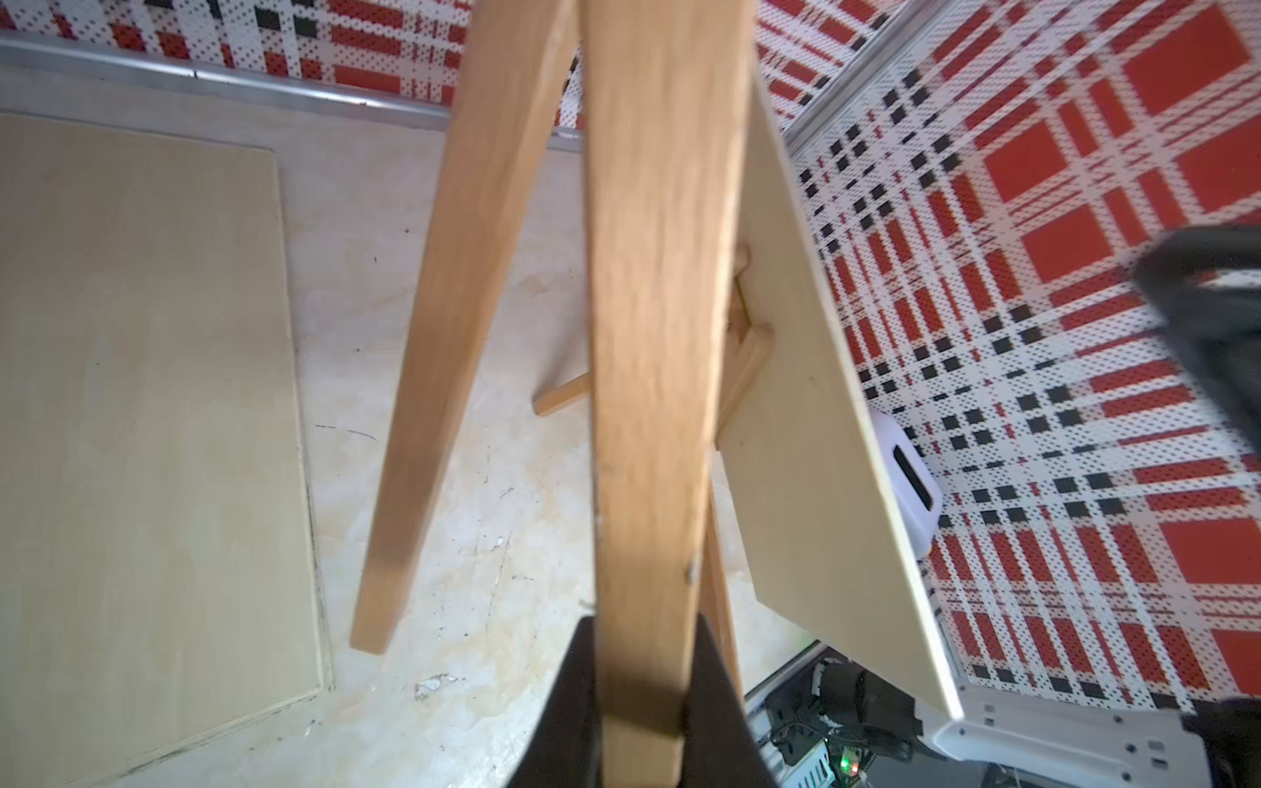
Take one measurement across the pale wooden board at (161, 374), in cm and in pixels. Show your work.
Actual span: about 45.8 cm
Endpoints: (161, 136), (161, 754)
Span in pixels = 754 - 136 = 618 px
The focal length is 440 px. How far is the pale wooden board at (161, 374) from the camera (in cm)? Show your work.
Distance = focal length * actual span / span in pixels = 440 * 45.8 / 618 = 32.6 cm
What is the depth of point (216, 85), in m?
0.44
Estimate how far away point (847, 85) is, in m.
0.72
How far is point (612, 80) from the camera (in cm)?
3.7
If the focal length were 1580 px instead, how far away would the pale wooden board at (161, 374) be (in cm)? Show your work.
Distance = focal length * actual span / span in pixels = 1580 * 45.8 / 618 = 117.1 cm
